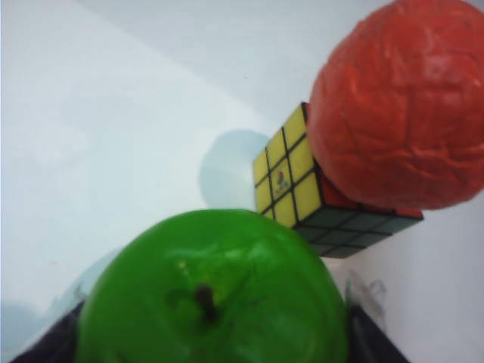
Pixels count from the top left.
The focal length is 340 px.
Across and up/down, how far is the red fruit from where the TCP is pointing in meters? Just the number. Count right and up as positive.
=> [0.049, 0.047]
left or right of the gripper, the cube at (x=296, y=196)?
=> right
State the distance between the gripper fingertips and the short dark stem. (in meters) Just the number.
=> 0.013
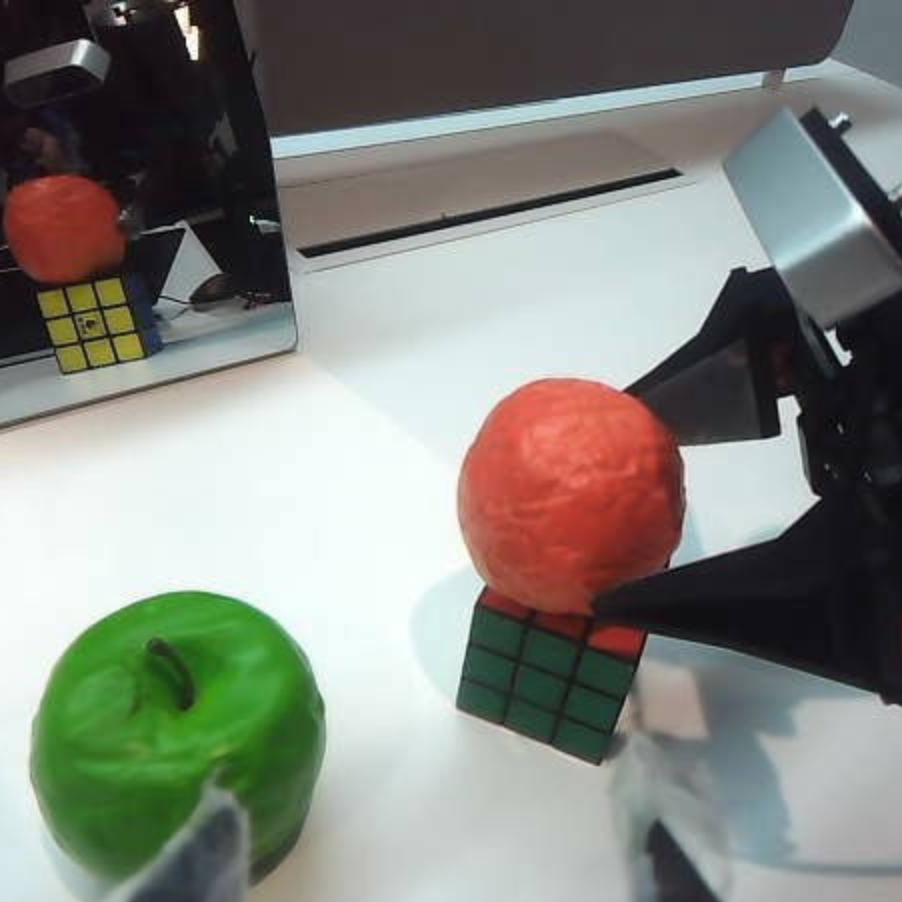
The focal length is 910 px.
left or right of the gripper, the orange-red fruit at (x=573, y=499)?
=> right
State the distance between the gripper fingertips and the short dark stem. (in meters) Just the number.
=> 0.171
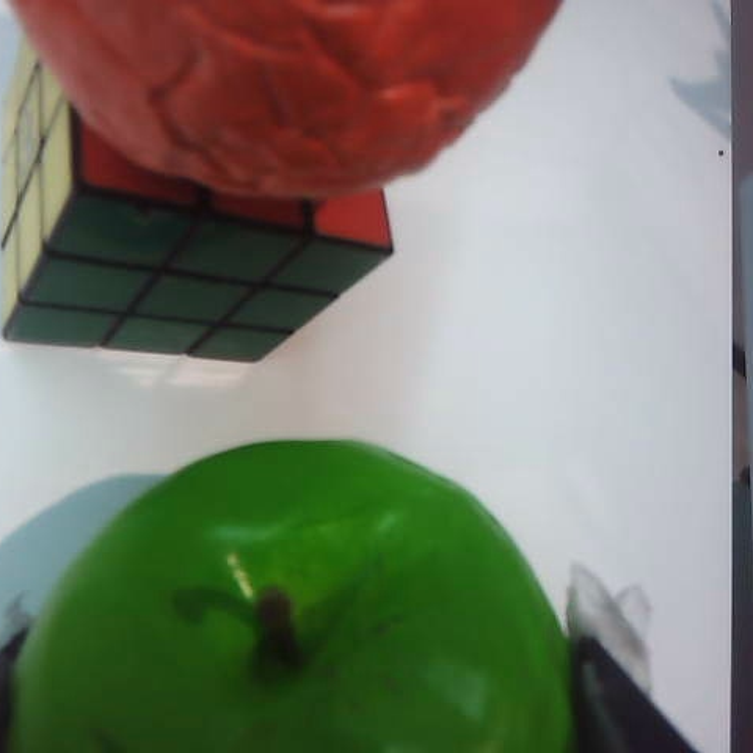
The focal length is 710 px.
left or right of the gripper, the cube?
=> left
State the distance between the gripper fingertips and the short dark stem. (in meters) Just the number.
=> 0.011
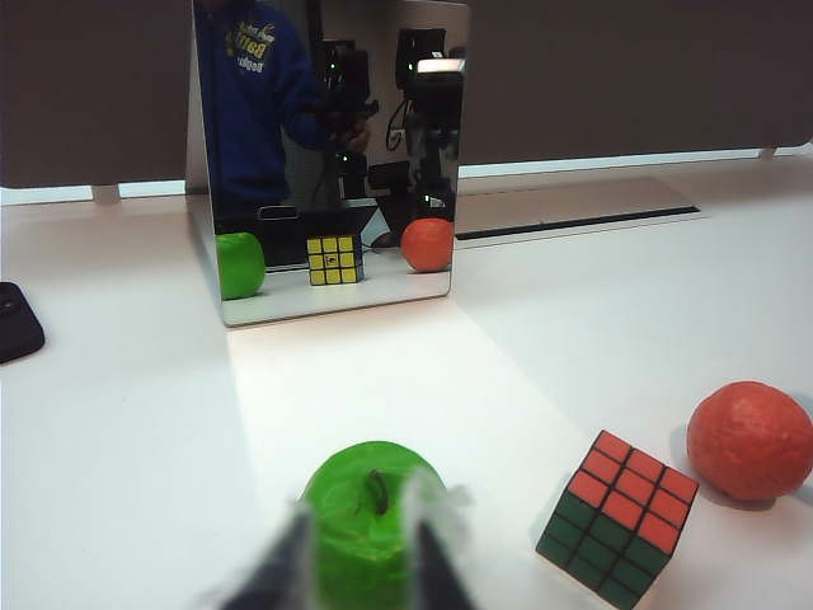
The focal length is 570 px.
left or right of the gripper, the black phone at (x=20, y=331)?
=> left
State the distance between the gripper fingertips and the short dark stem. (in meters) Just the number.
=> 0.173
